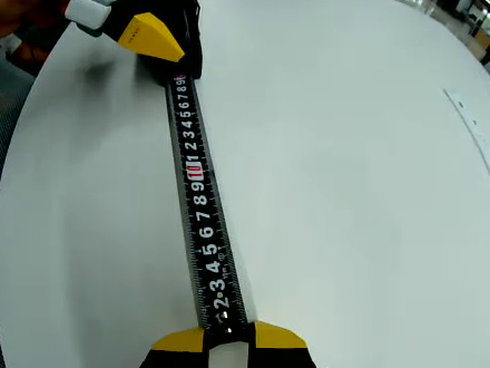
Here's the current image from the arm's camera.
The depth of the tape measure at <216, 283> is 11.0 cm.
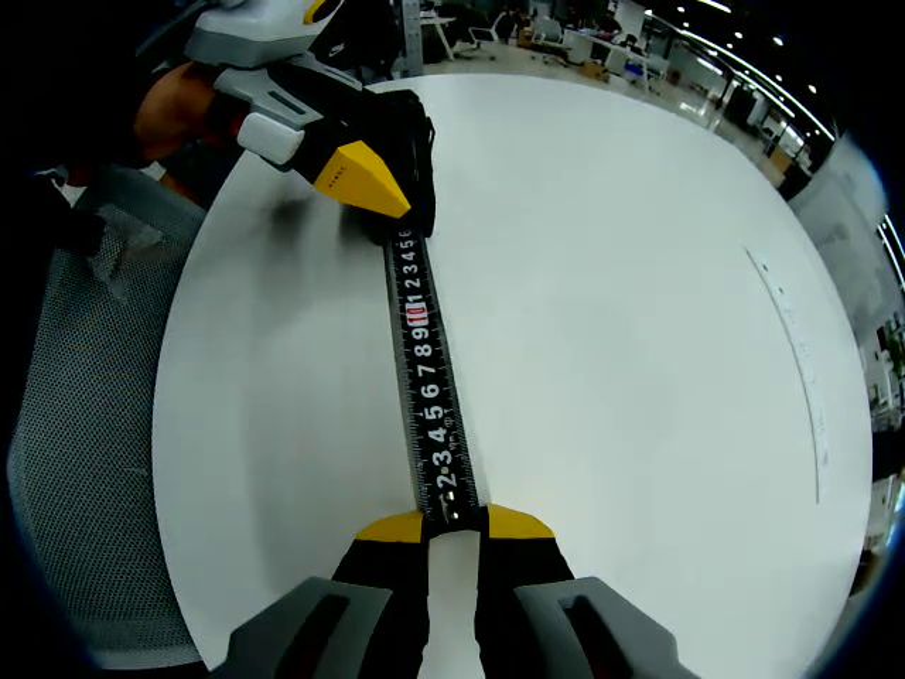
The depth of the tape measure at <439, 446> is 11.2 cm.
